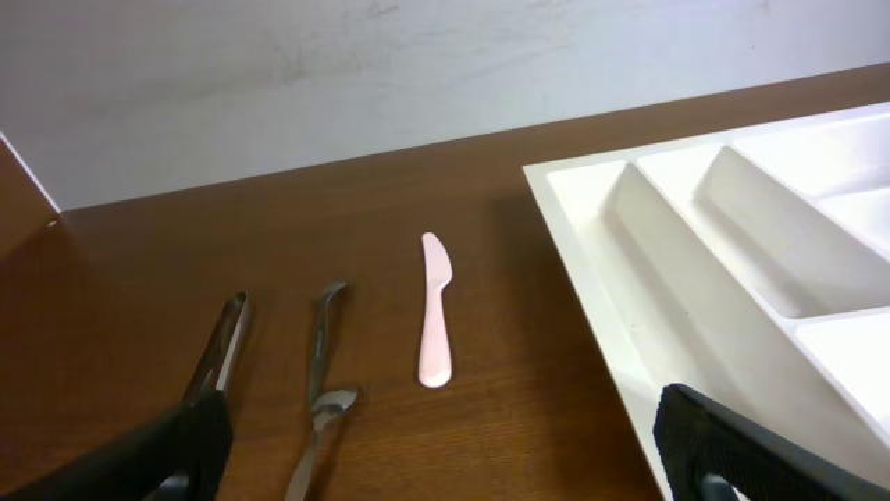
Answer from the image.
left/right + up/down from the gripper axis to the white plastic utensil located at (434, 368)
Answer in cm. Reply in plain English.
Move the gripper 0.8cm to the left and 13.1cm down.
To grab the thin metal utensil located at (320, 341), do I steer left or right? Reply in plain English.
Left, as far as I can tell.
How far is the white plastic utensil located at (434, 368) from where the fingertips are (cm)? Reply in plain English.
21.2cm.
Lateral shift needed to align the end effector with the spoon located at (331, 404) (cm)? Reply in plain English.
Close to 7.4cm to the left.
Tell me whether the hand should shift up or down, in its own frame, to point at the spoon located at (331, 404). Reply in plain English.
In the tool frame, pointing straight at the spoon located at (331, 404) requires the gripper to move down.
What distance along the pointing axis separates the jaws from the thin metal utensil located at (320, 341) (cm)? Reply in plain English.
20.5cm ahead.
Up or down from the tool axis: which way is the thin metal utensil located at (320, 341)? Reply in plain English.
To aim directly at the thin metal utensil located at (320, 341), the end effector must shift, in its own frame, down.
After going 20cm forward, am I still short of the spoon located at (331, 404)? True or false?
false
